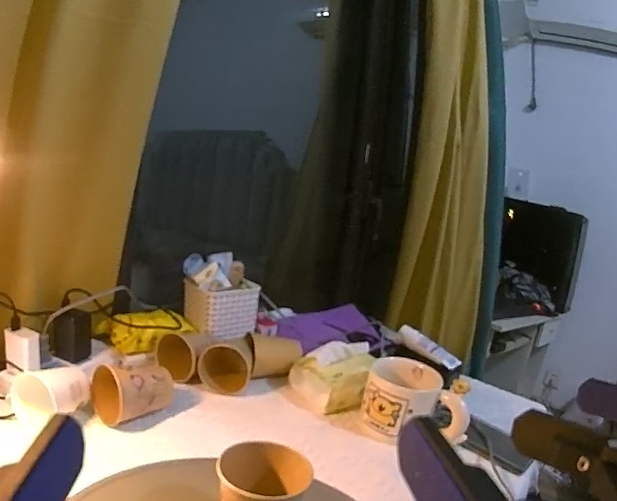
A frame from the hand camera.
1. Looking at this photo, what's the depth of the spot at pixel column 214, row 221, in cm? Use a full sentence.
The distance from the camera to the spot at pixel column 214, row 221 is 100.7 cm.
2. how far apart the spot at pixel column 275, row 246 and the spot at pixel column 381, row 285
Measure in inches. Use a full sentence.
Between the spot at pixel column 275, row 246 and the spot at pixel column 381, row 285, the distance is 13.8 in.
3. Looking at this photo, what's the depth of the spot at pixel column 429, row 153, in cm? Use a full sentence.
From the lens, the spot at pixel column 429, row 153 is about 124.8 cm away.
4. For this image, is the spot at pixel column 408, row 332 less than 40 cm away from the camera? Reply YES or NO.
NO.
